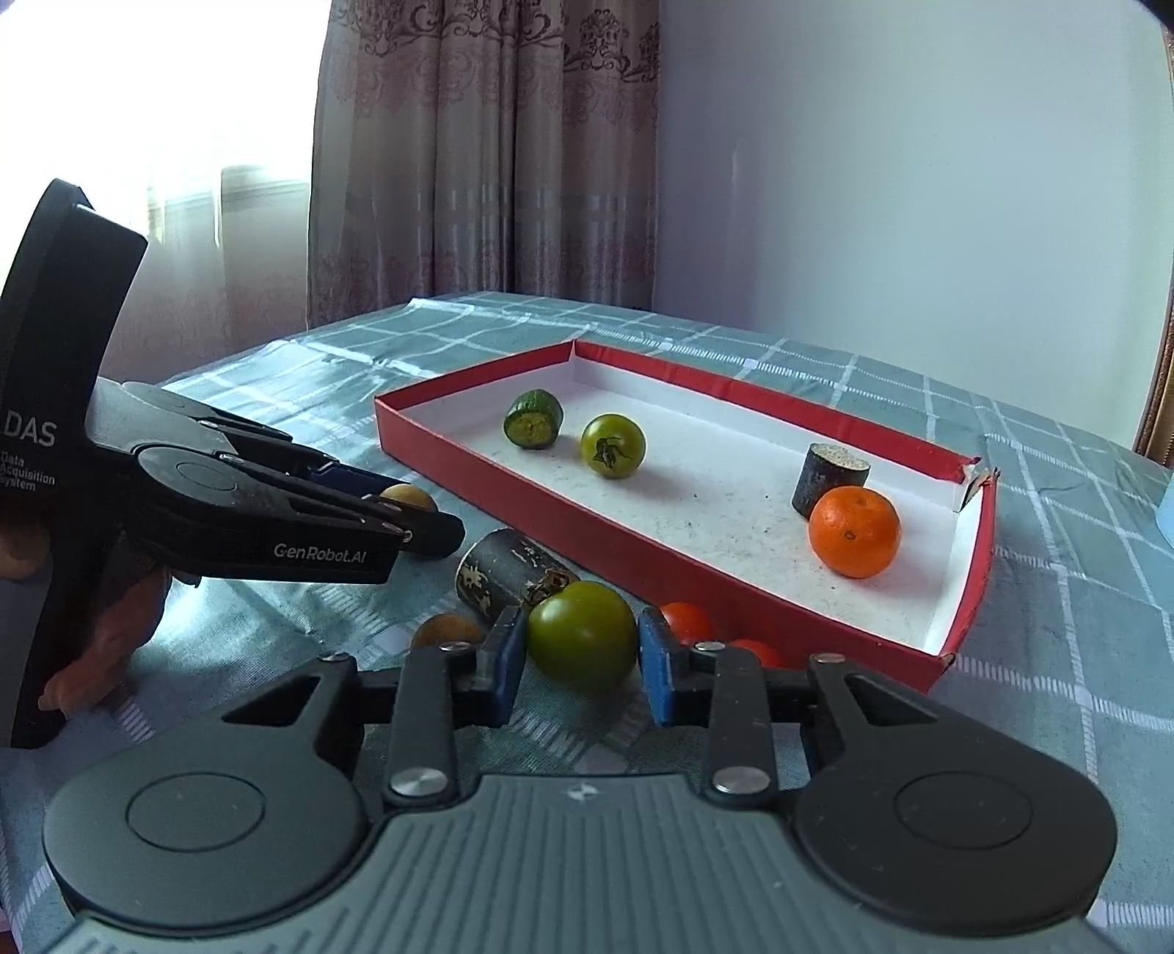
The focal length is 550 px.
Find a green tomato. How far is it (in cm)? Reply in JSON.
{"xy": [580, 637], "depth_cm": 13.4}
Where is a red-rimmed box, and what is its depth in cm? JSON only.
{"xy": [687, 528], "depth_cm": 26.4}
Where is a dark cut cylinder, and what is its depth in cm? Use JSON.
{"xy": [829, 465], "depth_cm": 25.5}
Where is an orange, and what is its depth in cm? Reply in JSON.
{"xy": [853, 528], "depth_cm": 21.7}
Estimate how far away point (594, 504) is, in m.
0.28
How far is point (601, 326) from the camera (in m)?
0.58
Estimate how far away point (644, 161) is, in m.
1.24
